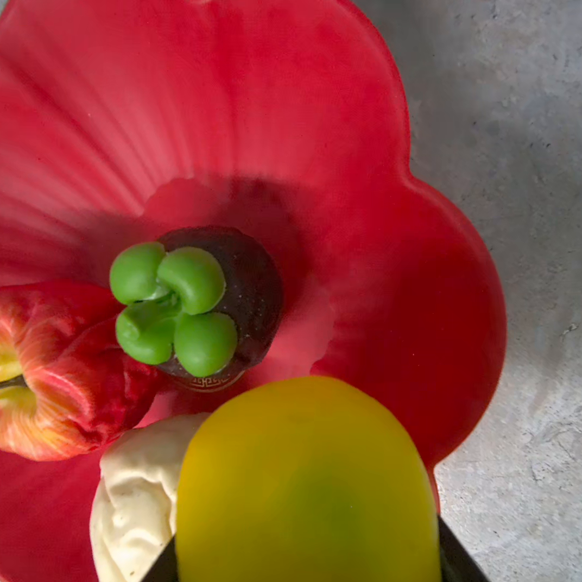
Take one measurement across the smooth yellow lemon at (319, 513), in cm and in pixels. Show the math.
Physical size: about 5.1 cm
Edges: (176, 513), (436, 513)
Size in pixels = 436 - 176 = 260 px
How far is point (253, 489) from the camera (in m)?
0.068
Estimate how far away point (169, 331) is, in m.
0.121
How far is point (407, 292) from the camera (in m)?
0.134
